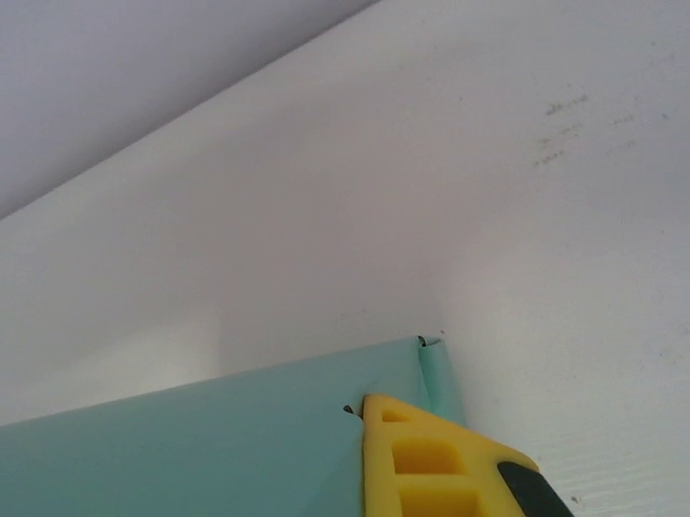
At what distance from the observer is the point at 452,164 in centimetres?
24.4

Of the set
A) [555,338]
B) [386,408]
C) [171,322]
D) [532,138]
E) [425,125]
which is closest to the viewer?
[386,408]

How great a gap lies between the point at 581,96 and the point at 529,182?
5.5 centimetres

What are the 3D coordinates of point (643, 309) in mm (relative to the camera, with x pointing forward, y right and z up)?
(191, 135, -24)

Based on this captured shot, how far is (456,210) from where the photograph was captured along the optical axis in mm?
236

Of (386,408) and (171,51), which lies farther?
(171,51)

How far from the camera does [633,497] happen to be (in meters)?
0.18

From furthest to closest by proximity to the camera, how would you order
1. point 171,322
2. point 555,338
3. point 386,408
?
point 171,322 → point 555,338 → point 386,408

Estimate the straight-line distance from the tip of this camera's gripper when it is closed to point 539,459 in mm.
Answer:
143

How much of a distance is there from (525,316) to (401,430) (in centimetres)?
15.6

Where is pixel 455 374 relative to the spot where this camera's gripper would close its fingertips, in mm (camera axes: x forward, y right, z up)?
(122, 55, -24)

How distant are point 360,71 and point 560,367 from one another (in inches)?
8.61

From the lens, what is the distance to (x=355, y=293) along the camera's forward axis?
0.25 meters

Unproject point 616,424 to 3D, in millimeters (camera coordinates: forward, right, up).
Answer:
(184, 119, -74)

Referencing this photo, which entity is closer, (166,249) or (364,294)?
(364,294)

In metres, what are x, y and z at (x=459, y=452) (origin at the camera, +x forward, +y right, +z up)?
(0.067, 0.018, -0.031)

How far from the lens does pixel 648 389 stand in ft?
0.60

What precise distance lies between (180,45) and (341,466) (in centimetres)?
30.0

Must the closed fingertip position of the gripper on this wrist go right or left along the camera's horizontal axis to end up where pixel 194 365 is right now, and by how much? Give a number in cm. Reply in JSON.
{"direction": "left", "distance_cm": 10.3}

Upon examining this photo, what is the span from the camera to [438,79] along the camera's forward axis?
0.26 m

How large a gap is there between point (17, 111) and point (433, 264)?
1.044 ft

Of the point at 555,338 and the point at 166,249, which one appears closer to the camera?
the point at 555,338

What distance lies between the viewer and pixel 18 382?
0.34 meters

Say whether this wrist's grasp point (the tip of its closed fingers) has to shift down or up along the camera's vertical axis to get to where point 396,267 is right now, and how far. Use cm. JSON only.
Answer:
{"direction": "up", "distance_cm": 3.0}

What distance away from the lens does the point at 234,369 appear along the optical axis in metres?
0.27

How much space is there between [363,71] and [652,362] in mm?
234

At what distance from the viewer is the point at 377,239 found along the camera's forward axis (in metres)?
0.25
